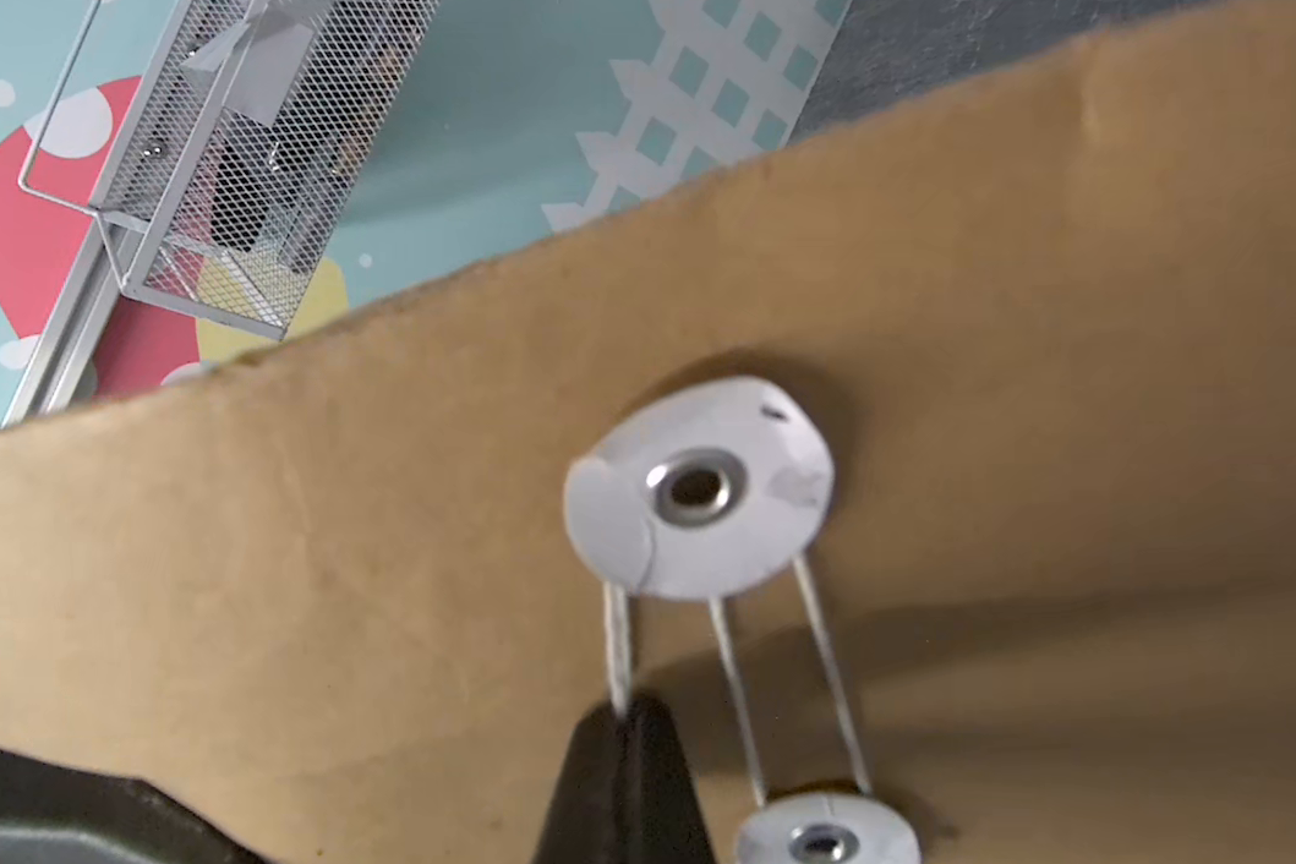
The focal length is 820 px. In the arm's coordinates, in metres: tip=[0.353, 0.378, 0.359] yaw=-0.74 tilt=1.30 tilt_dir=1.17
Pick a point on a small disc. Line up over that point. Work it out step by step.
Small disc: pixel (826, 847)
Going straight down, the gripper lands at: (715, 799)
Offset right in the picture ≈ 0.007 m
Offset up in the picture ≈ -0.005 m
Picture right, in the arm's axes = (cos(yaw), sin(yaw)) = (cos(-0.74), sin(-0.74)) = (0.738, -0.674)
Picture up, in the arm's axes = (-sin(yaw), cos(yaw)) = (0.674, 0.738)
Move = offset right × picture right + offset up × picture up = 0.007 × (0.738, -0.674) + (-0.005) × (0.674, 0.738) = (0.002, -0.008) m
Target = tip + move = (0.353, 0.378) + (0.002, -0.008) = (0.355, 0.370) m
Distance to move = √(0.002² + (-0.008)²) = 0.008 m
Lined up before moving (within 0.02 m)? 0.008 < 0.02, so yes
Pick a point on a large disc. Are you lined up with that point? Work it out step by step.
Large disc: pixel (696, 487)
Going straight down, the gripper lands at: (715, 799)
Offset right in the picture ≈ 0.032 m, ignoring height (the point only appears left of the landing spot because of the viewpoint)
Offset up in the picture ≈ 0.016 m
Picture right, in the arm's axes = (cos(yaw), sin(yaw)) = (cos(-0.74), sin(-0.74)) = (0.738, -0.674)
Picture up, in the arm's axes = (-sin(yaw), cos(yaw)) = (0.674, 0.738)
Move = offset right × picture right + offset up × picture up = 0.032 × (0.738, -0.674) + 0.016 × (0.674, 0.738) = (0.034, -0.010) m
Target = tip + move = (0.353, 0.378) + (0.034, -0.010) = (0.387, 0.368) m
Distance to move = √(0.034² + (-0.010)²) = 0.035 m
Lined up (within 0.02 m)? 0.035 ≥ 0.02, so no
